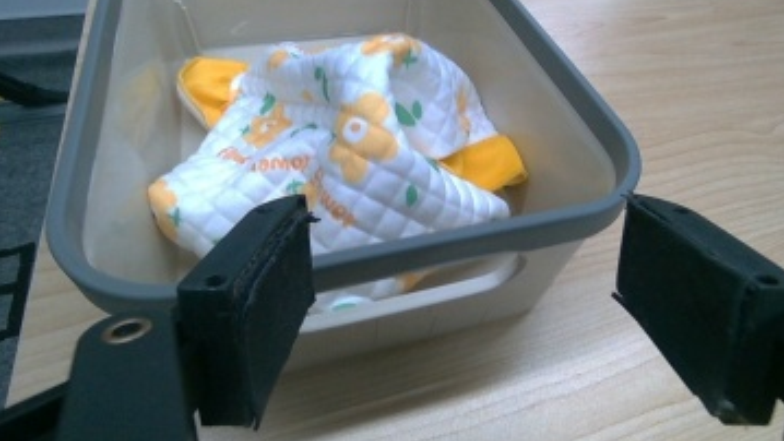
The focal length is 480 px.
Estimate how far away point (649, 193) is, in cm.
28.8
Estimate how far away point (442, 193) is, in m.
0.181
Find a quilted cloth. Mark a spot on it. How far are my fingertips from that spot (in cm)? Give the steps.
Where the fingertips would meet: at (457, 230), depth ≈ 11.4 cm
Quilted cloth: at (348, 116), depth ≈ 16.9 cm
Ahead = object depth - fingertip depth = 16.9 - 11.4 = 5.5 cm
Right of the fingertips ≈ -3.4 cm
Down from the fingertips ≈ -3.7 cm
Distance = √(ahead² + right² + down²) = √(5.5² + (-3.4)² + (-3.7)²) = 7.4 cm
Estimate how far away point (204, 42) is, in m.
0.326
